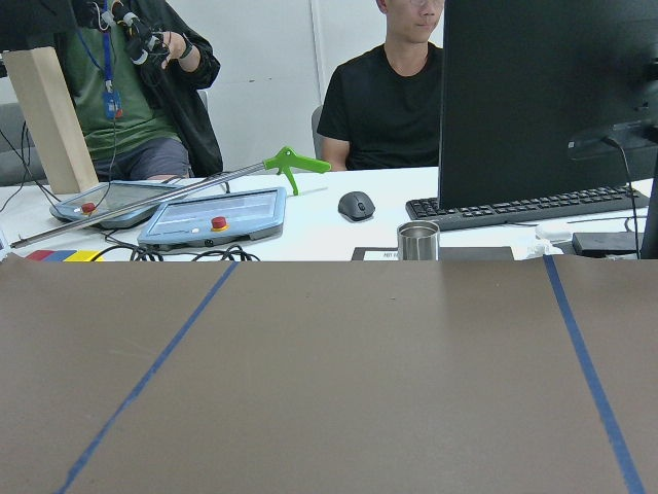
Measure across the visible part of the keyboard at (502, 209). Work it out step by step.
Physical size: about 40.9 cm
Opposite edges: (410, 215), (630, 201)
Apparent size = sqrt((630 - 410)^2 + (215 - 201)^2) = 220 px
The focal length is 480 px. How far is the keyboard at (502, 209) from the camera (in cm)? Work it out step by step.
Distance = focal length * physical size / apparent size = 480 * 40.9 / 220 = 89.2 cm
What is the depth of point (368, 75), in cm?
138.2
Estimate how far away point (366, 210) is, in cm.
97.8
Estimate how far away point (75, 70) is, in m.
1.544
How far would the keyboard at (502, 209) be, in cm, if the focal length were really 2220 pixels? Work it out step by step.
Distance = focal length * physical size / apparent size = 2220 * 40.9 / 220 = 412.7 cm
